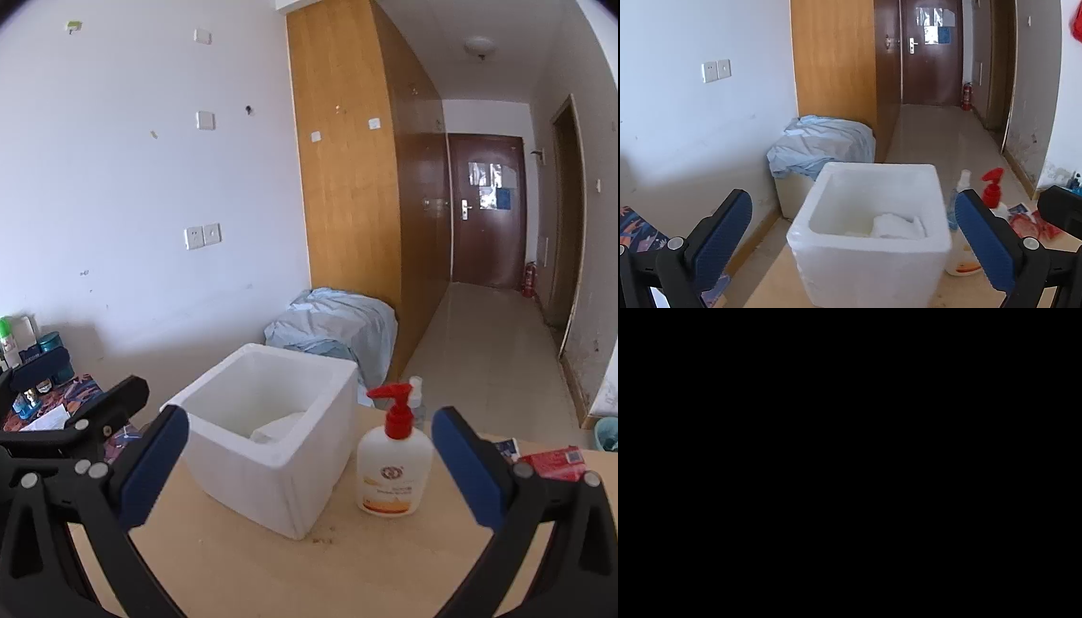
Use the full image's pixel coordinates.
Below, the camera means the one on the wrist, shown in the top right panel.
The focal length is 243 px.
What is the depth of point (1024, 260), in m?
0.057
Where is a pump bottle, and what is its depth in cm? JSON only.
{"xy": [993, 193], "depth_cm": 26.3}
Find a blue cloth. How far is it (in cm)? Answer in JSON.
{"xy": [824, 145], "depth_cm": 137.8}
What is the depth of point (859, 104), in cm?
163.6
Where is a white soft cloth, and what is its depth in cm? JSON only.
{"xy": [898, 226], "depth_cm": 34.7}
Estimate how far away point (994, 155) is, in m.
2.156
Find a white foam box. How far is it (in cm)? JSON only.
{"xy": [871, 264], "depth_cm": 21.8}
